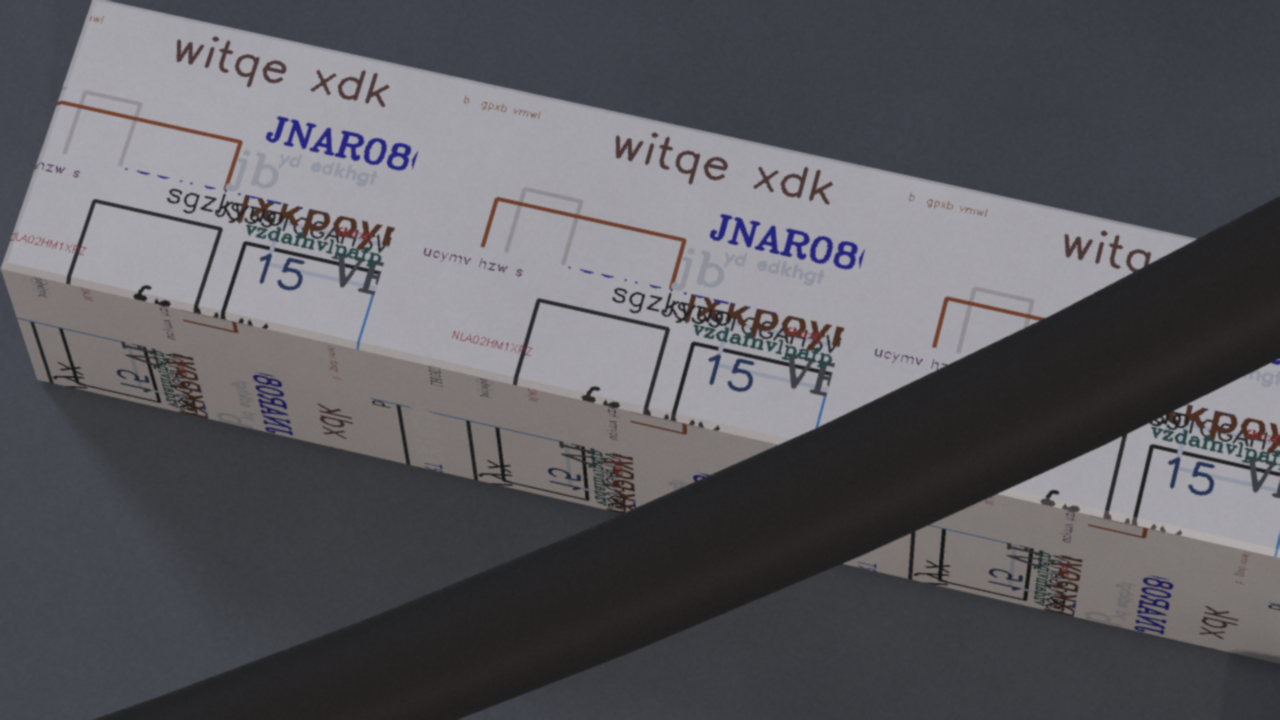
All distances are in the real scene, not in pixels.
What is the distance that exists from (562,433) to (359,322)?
0.03 meters

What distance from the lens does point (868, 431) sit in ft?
1.31

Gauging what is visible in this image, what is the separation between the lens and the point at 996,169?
716mm

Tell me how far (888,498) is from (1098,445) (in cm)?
1.9

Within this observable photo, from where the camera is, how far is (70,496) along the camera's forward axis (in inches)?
27.48

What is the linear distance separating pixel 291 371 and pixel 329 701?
248 millimetres

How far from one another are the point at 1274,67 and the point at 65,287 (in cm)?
18.1

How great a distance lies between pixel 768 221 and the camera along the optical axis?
67.0cm

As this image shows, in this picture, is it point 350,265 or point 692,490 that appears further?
point 350,265

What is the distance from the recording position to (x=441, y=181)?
674 millimetres

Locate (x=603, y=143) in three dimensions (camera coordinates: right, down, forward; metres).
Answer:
(-0.005, -0.030, 0.676)

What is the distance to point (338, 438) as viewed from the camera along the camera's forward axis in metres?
0.70

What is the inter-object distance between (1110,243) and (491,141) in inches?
3.36

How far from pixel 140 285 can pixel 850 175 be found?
0.319ft

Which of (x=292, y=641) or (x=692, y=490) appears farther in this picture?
(x=292, y=641)

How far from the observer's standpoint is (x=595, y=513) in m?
0.69

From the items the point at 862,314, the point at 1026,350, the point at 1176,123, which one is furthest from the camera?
the point at 1176,123

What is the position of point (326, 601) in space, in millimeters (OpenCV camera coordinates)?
(-44, 34, 691)

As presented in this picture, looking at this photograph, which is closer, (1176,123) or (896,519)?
(896,519)

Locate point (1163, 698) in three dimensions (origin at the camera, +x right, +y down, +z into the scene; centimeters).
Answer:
(7.2, 4.7, 68.2)

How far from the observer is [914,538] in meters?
0.68

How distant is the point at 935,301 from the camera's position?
2.182 ft

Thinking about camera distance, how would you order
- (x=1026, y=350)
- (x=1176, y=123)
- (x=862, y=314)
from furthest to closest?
1. (x=1176, y=123)
2. (x=862, y=314)
3. (x=1026, y=350)
